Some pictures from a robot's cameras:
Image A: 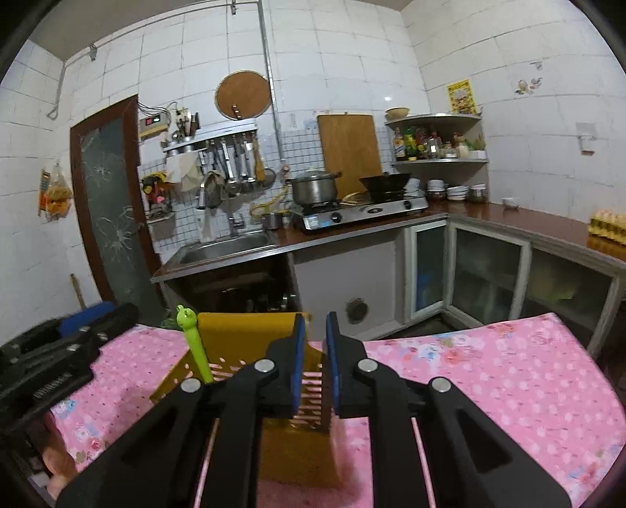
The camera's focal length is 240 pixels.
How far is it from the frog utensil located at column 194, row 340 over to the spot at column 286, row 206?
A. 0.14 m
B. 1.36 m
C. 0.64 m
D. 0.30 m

B

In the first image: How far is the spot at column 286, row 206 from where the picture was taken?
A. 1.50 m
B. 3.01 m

A

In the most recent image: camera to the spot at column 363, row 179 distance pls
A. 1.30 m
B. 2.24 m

A

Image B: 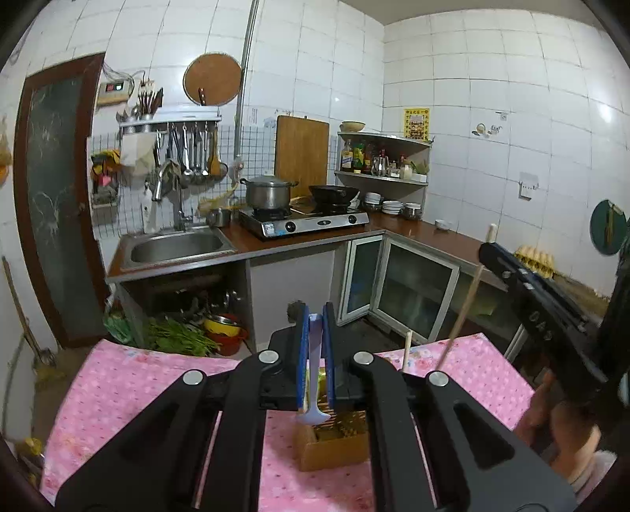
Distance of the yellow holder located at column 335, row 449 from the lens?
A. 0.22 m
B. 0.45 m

A

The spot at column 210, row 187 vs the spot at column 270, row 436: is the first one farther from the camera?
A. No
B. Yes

B

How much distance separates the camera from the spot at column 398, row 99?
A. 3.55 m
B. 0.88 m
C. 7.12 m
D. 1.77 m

D

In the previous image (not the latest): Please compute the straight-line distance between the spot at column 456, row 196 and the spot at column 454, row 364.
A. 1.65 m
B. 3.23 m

A

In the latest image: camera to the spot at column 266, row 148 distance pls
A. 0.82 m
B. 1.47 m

B

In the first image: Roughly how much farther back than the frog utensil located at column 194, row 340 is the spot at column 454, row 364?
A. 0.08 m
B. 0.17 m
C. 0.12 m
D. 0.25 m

A

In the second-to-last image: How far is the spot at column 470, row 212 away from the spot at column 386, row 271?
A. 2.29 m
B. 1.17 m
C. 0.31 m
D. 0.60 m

D

